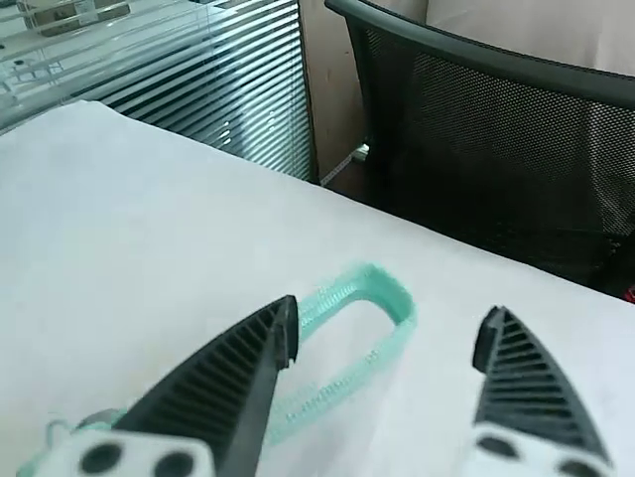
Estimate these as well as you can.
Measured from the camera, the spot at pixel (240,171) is 55 centimeters away.
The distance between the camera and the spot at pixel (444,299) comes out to 42 centimeters.
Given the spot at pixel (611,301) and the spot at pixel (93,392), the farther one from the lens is the spot at pixel (611,301).
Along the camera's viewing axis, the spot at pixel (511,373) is 10 centimeters out.
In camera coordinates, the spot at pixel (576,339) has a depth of 40 centimeters.
